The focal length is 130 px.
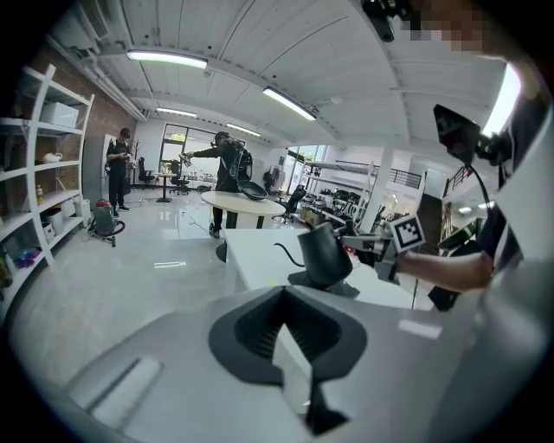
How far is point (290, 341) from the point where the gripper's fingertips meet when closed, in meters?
0.22

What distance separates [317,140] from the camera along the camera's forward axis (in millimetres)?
3737

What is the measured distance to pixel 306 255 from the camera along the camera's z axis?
329 millimetres

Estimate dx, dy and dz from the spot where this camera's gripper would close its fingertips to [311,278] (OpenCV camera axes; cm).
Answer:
(7.8, 10.1, 22.4)

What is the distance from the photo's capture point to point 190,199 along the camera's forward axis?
3533 millimetres

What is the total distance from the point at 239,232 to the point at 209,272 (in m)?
0.97

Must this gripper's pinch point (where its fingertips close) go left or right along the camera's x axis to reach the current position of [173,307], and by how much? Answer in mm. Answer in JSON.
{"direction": "left", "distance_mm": 867}

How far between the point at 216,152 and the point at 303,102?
2.19 m

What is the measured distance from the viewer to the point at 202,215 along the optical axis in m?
2.65

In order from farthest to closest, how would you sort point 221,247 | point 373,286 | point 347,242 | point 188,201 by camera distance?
1. point 188,201
2. point 221,247
3. point 373,286
4. point 347,242

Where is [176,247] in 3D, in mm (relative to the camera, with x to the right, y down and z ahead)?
(-1369, 350, 1448)

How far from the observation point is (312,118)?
216.5 cm

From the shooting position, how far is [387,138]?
86.32 inches

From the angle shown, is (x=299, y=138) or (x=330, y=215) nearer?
(x=330, y=215)

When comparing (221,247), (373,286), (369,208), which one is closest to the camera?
(373,286)

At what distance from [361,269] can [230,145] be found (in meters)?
1.82

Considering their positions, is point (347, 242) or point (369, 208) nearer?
point (347, 242)

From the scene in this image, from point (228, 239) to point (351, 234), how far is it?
48.1 centimetres

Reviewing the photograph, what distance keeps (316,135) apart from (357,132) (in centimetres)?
136.8

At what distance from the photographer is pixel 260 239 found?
642 millimetres

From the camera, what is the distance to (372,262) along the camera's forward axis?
0.940 ft

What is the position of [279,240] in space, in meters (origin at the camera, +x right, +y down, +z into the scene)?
(-0.002, 0.102, 0.673)

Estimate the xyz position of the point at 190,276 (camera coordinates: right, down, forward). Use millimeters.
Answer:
(-919, 565, 1129)

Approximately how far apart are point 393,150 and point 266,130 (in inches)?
144.44

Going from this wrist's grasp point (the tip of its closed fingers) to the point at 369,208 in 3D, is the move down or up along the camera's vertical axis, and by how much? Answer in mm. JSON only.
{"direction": "up", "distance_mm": 343}

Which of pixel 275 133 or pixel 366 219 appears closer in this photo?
pixel 366 219

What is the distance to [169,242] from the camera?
148.7cm
